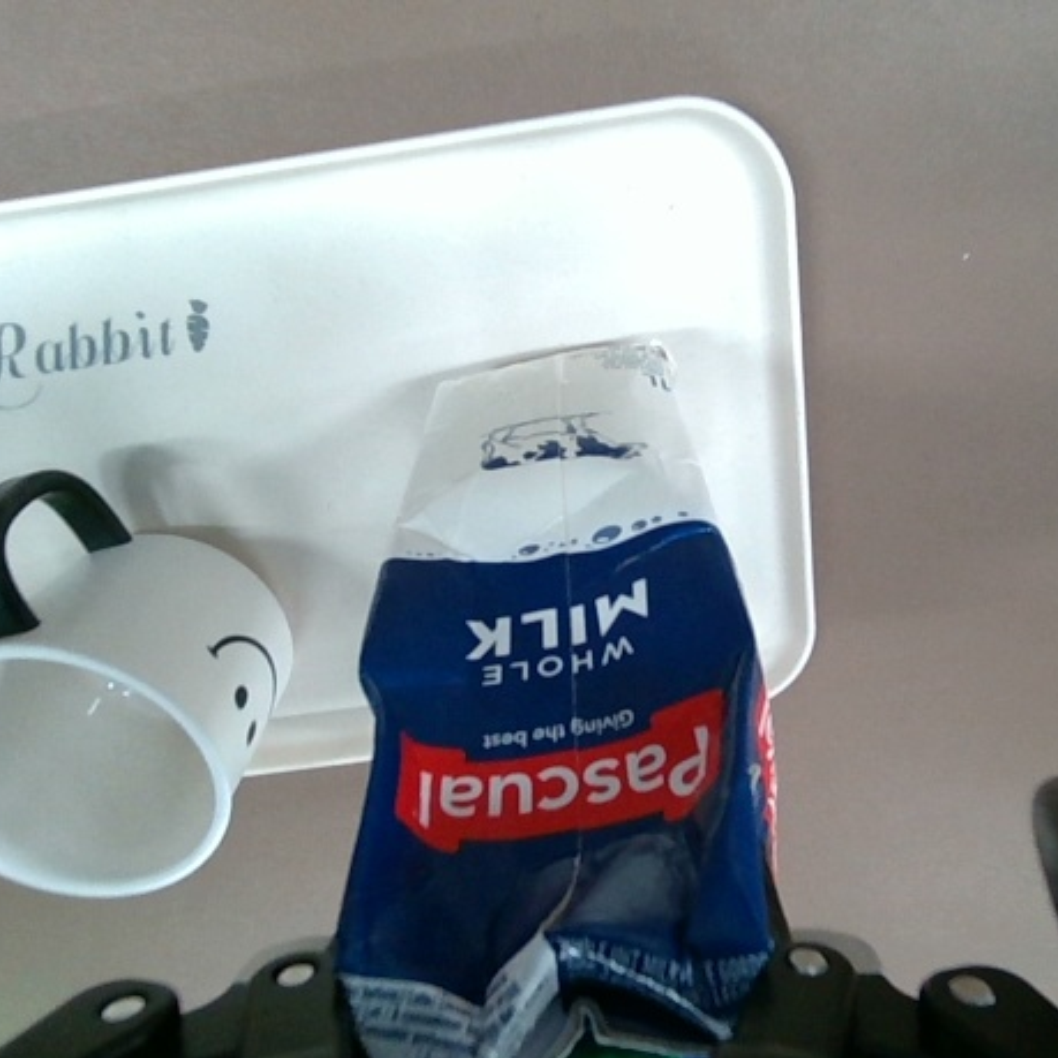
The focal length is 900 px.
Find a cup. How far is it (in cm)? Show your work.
Pixel: (77, 747)
Opposite edges: (6, 877), (149, 535)
Span in the image = √((149 − 6)² + (877 − 535)²) = 371 px
Real span ≈ 11.6 cm
Depth = focal length × real span / span in the image = 900 × 11.6 / 371 = 28.1 cm
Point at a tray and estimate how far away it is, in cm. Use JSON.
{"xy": [224, 344], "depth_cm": 29.0}
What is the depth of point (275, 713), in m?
0.356
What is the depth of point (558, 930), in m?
0.108
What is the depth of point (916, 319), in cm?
29.9
